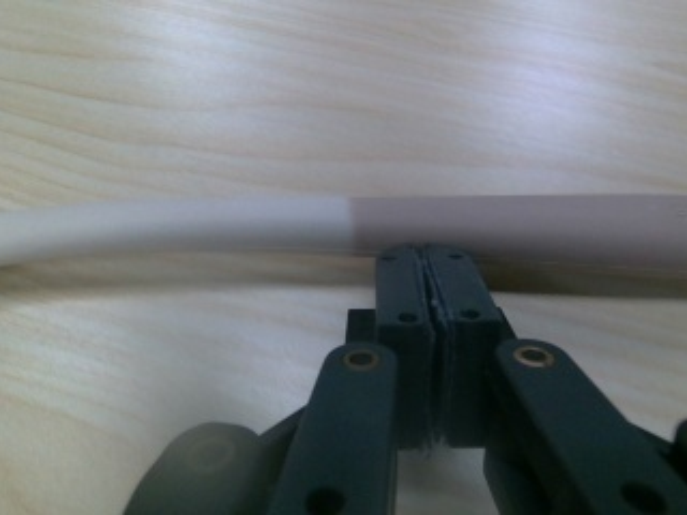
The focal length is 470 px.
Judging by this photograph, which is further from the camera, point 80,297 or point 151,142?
point 151,142

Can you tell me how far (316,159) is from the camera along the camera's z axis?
0.446 ft

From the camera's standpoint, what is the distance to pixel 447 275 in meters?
0.085

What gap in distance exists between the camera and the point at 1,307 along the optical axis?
11.7cm

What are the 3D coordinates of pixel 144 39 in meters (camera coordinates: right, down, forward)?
(-0.068, -0.075, 0.166)

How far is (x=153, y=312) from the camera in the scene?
0.375 feet

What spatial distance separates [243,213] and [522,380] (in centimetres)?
7.6

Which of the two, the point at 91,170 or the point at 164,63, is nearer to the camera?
the point at 91,170

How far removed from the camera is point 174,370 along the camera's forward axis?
0.107 meters

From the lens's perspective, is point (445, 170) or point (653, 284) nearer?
point (653, 284)

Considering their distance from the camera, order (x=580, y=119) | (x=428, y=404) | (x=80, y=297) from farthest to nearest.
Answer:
(x=580, y=119)
(x=80, y=297)
(x=428, y=404)

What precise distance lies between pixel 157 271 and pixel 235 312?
0.93 inches

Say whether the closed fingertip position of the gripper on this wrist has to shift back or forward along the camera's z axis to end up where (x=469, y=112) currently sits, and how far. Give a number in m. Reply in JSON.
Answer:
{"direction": "forward", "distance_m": 0.032}

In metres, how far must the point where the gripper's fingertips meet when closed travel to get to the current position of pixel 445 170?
0.039

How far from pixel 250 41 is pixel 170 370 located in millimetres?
115

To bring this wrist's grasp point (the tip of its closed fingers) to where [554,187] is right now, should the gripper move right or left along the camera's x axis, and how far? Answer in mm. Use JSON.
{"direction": "right", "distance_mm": 43}

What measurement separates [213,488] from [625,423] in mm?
49

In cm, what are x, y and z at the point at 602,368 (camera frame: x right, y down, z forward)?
(5.9, 2.5, 10.3)

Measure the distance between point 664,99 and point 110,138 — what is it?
0.570ft

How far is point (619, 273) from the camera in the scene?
11.3 cm

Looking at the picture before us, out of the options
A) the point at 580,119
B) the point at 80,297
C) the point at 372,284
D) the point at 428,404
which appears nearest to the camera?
the point at 428,404

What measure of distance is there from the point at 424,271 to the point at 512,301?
0.020 metres

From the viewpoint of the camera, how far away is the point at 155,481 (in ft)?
0.178

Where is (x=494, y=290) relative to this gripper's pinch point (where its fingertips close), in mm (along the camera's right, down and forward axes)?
(14, 1, -16)

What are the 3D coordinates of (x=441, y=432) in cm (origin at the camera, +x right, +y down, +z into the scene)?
(1.6, 2.9, 7.7)

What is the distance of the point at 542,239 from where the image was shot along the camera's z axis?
9.3 cm

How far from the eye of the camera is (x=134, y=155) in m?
0.139
